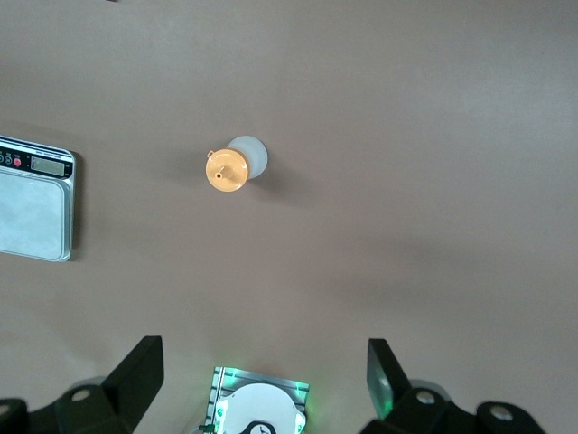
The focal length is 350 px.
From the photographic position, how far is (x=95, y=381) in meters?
0.717

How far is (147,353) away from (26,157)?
0.602m

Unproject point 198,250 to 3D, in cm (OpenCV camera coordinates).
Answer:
(-16.7, 5.7, 63.0)

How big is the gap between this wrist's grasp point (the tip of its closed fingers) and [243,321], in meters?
0.528

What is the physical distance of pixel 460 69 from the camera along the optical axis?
0.534 metres

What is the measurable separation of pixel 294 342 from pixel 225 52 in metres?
0.526

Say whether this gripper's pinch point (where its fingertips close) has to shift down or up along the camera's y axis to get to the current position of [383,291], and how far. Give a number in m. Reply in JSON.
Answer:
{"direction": "down", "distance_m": 0.074}

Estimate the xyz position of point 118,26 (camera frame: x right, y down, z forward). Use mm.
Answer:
(-266, -296, 534)

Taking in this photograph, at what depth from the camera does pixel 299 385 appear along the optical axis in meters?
0.704

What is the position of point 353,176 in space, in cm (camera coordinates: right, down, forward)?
(10.4, -7.0, 58.5)

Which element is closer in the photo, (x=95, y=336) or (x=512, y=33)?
(x=512, y=33)

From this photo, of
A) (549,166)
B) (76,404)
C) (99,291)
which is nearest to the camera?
(76,404)

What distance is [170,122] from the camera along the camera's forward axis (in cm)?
57.1

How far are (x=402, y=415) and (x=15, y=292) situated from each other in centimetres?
80.5

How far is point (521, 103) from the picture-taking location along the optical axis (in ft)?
1.786

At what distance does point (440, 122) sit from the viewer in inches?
21.91

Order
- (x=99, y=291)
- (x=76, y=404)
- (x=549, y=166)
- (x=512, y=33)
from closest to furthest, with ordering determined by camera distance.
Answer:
(x=76, y=404) → (x=512, y=33) → (x=549, y=166) → (x=99, y=291)

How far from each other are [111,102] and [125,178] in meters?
0.125

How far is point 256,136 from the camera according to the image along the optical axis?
573 mm

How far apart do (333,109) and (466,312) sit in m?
0.442

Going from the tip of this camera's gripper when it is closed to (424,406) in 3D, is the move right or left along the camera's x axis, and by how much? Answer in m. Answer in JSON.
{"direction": "right", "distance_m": 0.049}

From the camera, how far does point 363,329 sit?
663mm

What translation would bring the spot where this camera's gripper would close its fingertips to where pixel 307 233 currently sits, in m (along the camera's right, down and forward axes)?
(0.039, -0.033, 0.451)

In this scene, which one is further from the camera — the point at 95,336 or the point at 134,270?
the point at 95,336

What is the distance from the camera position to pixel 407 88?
1.785 ft

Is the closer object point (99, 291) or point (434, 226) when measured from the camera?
point (434, 226)

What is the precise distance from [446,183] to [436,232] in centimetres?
8.6
